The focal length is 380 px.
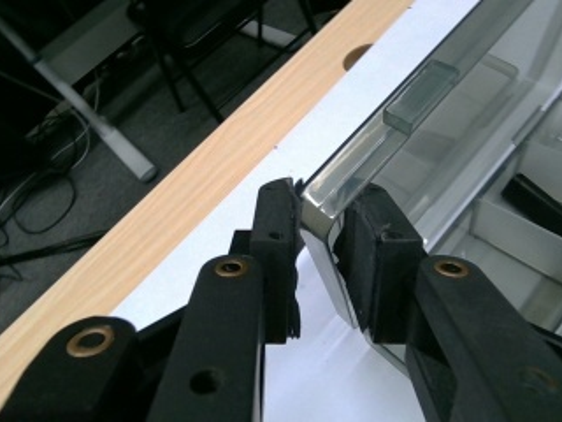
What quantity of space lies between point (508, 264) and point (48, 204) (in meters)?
1.647

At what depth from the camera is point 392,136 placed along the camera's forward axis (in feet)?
0.313

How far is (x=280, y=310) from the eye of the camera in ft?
0.280

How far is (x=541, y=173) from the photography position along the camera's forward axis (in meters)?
0.224

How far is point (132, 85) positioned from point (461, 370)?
1971 millimetres

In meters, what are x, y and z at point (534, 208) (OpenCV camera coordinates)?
(0.153, -0.002, 0.223)

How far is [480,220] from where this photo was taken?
221mm

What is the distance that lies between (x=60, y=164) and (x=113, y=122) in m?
0.278

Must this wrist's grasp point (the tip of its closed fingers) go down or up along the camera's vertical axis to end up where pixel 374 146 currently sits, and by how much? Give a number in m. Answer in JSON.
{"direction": "up", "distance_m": 0.018}

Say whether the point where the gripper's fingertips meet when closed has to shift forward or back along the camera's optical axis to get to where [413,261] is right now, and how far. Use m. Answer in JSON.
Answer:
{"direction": "back", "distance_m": 0.030}

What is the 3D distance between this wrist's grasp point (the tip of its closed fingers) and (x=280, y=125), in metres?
0.288

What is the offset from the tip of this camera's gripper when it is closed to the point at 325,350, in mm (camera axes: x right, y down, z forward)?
(14, 84, 123)

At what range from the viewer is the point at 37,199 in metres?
1.539

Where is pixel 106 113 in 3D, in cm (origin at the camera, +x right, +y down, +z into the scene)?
(-78.1, -43.8, 173.0)

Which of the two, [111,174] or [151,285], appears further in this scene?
[111,174]

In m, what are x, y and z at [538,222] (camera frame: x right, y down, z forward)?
(0.155, 0.007, 0.222)

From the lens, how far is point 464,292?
6.7 centimetres

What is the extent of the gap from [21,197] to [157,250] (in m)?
1.552

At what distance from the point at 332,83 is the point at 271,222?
337 millimetres

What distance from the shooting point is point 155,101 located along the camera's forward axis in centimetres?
166.3

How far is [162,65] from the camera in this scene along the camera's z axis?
4.017ft

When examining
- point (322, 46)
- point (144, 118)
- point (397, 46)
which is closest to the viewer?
point (397, 46)

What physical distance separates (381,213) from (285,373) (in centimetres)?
17.6

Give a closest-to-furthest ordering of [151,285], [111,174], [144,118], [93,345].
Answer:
1. [93,345]
2. [151,285]
3. [111,174]
4. [144,118]

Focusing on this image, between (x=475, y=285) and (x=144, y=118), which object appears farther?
(x=144, y=118)

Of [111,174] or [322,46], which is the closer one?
[322,46]

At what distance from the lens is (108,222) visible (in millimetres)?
1349
